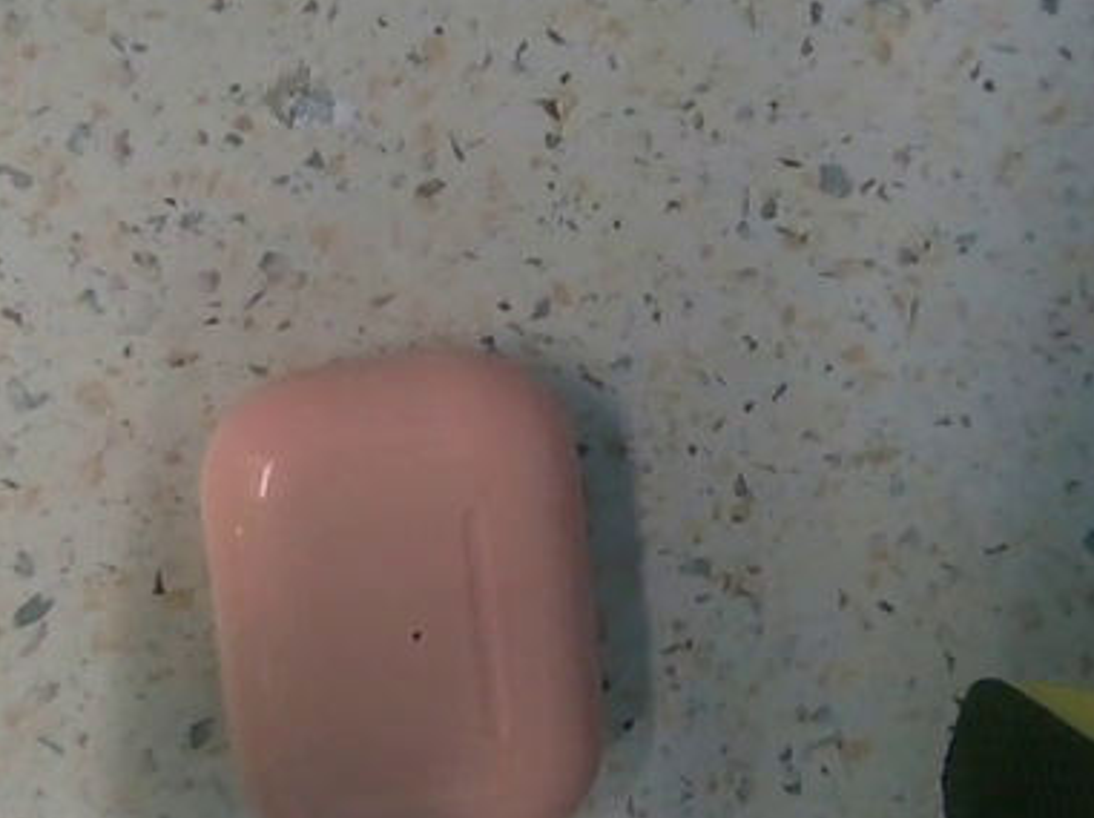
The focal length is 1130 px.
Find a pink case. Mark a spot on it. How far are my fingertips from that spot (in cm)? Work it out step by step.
Where the fingertips would meet: pixel (402, 741), depth ≈ 9.3 cm
Pink case: pixel (397, 598), depth ≈ 12.5 cm
Ahead = object depth - fingertip depth = 12.5 - 9.3 = 3.2 cm
Right of the fingertips ≈ 0.0 cm
Down from the fingertips ≈ -0.4 cm
Total distance = √(ahead² + right² + down²) = √(3.2² + 0.0² + (-0.4)²) = 3.2 cm
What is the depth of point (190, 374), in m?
0.14
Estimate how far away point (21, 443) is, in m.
0.14
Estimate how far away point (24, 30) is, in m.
0.14
